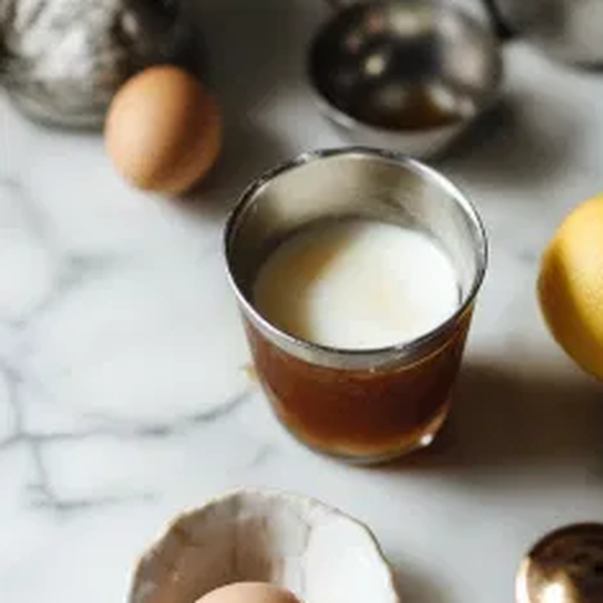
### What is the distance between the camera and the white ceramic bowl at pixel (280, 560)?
80.3 cm

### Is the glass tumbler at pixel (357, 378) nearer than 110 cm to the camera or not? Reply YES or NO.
YES

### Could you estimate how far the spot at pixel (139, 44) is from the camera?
93.6 cm

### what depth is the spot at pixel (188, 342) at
88.7 cm

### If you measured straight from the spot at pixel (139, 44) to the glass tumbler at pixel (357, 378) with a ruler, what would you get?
22.0 cm

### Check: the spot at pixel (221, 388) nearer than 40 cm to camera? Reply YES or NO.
NO

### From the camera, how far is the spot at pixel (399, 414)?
81.8 cm

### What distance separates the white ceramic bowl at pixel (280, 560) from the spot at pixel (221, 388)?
9.7 cm

